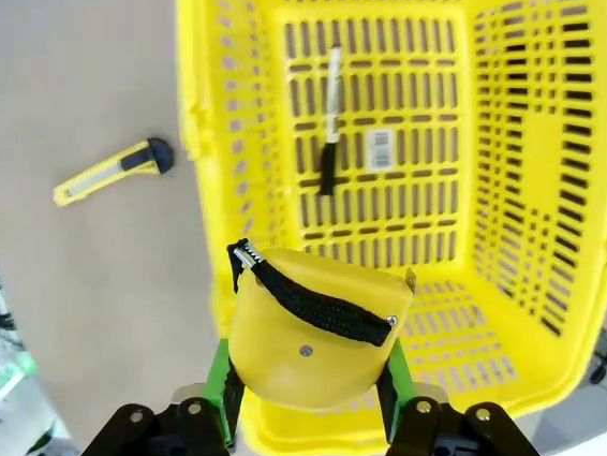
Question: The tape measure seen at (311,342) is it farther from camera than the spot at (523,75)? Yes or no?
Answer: no

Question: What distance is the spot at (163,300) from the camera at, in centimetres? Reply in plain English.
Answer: From the viewpoint of this photo, the spot at (163,300) is 41.0 cm away.

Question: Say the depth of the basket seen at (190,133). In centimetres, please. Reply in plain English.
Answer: The basket seen at (190,133) lies at roughly 16.8 cm from the camera.

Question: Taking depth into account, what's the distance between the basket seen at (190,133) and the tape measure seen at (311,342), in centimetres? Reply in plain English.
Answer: Going straight from the basket seen at (190,133) to the tape measure seen at (311,342) covers 10.8 cm.

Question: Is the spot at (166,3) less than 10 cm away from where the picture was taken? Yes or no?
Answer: no

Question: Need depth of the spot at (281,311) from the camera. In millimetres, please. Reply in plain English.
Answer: Measured from the camera, the spot at (281,311) is 114 mm away.

